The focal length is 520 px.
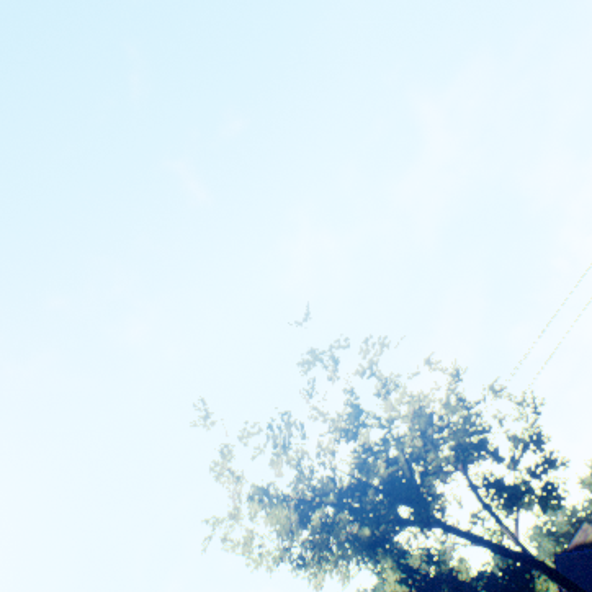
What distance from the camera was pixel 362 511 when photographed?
21.5 meters

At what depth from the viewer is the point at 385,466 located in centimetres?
2236

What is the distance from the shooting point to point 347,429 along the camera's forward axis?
70.9 feet

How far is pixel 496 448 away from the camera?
2803 centimetres

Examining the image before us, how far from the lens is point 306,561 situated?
26.2 meters

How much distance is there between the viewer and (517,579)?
64.4 m

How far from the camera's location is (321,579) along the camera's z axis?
2747 cm

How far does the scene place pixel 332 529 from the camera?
76.5 feet
